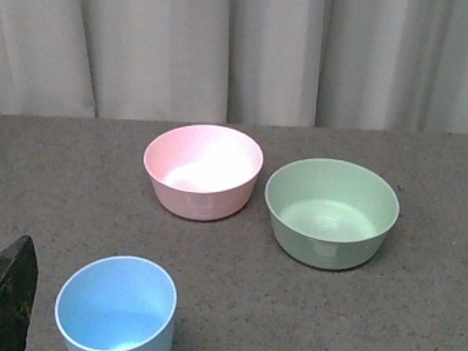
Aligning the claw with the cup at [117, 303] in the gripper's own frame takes 72 mm to the left and 236 mm down.
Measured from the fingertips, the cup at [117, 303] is 318 mm away.
